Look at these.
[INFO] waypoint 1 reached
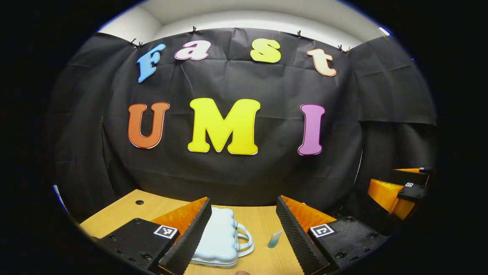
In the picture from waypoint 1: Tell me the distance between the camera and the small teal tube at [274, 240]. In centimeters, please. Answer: It's 27.5 cm away.
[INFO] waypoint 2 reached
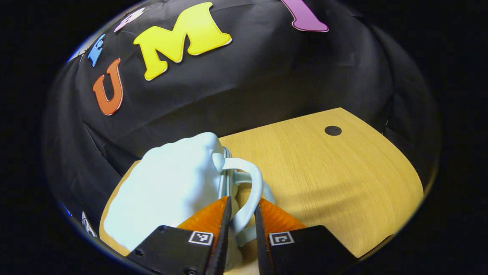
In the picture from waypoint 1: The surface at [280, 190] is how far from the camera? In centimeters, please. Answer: About 61.6 cm.
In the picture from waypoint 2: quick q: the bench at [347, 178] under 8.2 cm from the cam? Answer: No.
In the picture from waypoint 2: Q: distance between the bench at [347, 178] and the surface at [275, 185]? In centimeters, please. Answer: Approximately 15.6 cm.
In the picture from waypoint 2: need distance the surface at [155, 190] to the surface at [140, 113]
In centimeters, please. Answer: ~46.4 cm
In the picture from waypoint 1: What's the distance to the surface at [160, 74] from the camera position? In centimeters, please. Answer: The depth is 57.0 cm.
